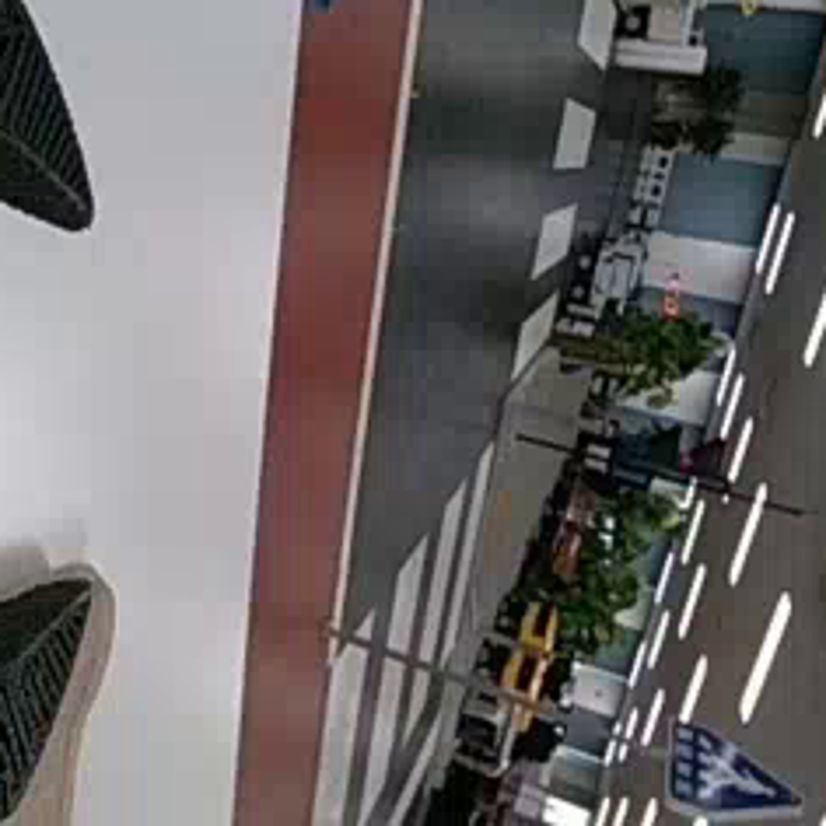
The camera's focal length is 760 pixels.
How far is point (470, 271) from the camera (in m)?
4.52
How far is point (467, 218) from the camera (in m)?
4.20
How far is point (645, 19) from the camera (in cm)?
795.2
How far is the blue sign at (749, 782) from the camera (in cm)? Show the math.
Actual size ≈ 48.0 cm
Edge pixels: (669, 766), (796, 792)
Size in pixels = √((796 − 669)² + (792 − 766)²) = 130 px
Depth = focal length × actual size / size in pixels = 760 × 48.0 / 130 = 280.6 cm
